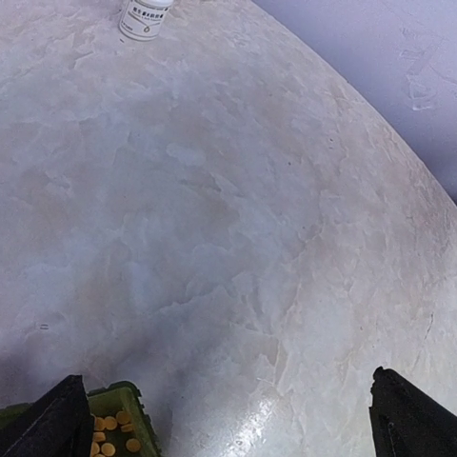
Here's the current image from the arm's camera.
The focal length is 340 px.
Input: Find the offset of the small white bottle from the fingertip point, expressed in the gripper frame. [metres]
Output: left 0.063 m; up 0.137 m; forward 0.201 m
